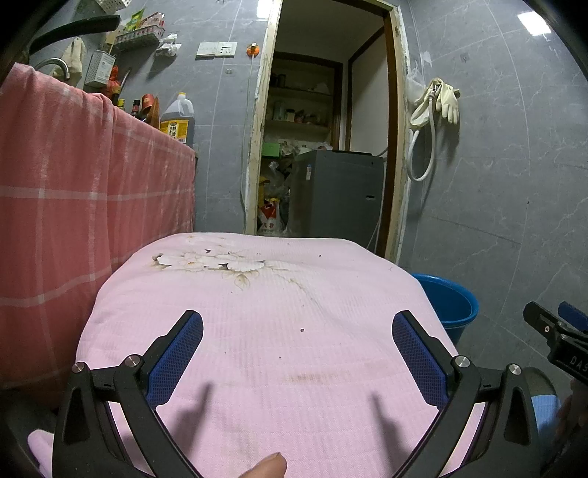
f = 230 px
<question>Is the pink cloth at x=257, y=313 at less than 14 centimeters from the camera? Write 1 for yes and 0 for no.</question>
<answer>0</answer>
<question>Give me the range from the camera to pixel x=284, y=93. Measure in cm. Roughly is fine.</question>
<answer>I'd say 190 centimeters.</answer>
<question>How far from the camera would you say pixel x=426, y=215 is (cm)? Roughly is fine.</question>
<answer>Looks like 99 centimeters.</answer>
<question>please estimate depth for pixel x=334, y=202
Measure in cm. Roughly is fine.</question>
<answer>134 centimeters.</answer>
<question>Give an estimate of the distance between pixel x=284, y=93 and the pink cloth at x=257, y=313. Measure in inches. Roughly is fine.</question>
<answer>I get 93 inches.</answer>
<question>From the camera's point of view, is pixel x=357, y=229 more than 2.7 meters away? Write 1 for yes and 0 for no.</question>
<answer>0</answer>
